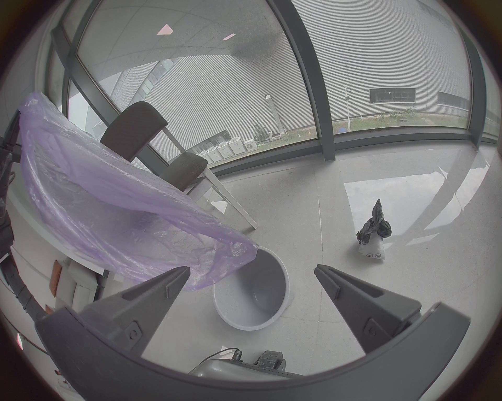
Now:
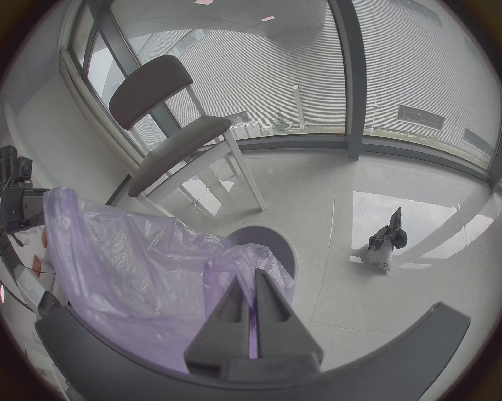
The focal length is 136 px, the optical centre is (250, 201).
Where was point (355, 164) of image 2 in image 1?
[334, 164]
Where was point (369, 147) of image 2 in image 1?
[343, 144]
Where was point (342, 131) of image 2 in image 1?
[315, 135]
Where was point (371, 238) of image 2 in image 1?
[358, 233]
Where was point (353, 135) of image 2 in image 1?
[324, 137]
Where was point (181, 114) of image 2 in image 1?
[164, 151]
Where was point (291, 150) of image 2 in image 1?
[272, 165]
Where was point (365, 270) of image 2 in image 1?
[362, 263]
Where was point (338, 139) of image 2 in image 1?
[312, 144]
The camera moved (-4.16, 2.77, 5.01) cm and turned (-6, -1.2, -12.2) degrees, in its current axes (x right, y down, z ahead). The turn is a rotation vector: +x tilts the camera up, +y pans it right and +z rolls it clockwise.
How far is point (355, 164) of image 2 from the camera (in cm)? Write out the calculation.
Same point in image 1: (334, 164)
Lens distortion: too large to triangulate
Estimated depth ≈ 61.3 cm
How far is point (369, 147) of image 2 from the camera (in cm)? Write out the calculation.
Same point in image 1: (343, 144)
Lens distortion: too large to triangulate
Estimated depth ≈ 59.4 cm
